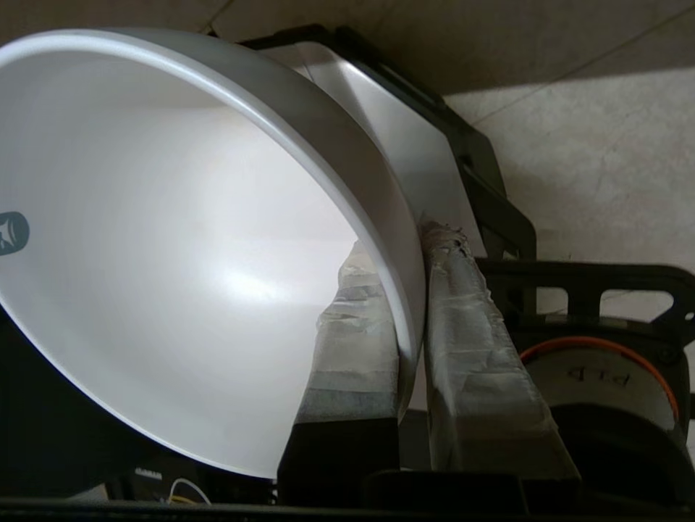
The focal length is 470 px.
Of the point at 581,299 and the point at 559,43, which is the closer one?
the point at 581,299

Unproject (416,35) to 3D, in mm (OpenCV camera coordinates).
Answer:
(94, -303, 624)

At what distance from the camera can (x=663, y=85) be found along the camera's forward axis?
1.784 feet

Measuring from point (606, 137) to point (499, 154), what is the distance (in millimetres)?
139

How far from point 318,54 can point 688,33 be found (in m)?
0.42

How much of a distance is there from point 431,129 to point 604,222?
36.0 cm

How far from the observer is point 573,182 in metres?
0.64

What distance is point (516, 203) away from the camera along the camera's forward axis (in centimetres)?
69.0

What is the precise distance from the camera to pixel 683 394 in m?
0.23

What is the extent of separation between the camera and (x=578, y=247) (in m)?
0.69

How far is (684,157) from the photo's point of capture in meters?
0.57

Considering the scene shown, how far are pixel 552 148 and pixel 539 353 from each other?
0.48 meters

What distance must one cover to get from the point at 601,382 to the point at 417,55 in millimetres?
550

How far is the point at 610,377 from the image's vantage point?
206 mm

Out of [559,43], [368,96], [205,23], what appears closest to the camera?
[368,96]

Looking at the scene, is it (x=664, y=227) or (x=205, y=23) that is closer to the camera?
(x=664, y=227)

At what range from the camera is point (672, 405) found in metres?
0.23

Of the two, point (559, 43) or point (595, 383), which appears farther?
point (559, 43)

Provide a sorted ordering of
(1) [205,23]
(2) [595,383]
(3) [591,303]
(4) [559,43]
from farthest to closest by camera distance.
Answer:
(1) [205,23] > (4) [559,43] > (3) [591,303] > (2) [595,383]

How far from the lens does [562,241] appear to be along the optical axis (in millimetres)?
691

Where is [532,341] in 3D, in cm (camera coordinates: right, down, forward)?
(10.0, 4.3, 24.7)

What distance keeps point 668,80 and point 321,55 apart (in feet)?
1.39

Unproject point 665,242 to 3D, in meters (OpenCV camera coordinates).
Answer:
(0.449, -0.026, 0.633)
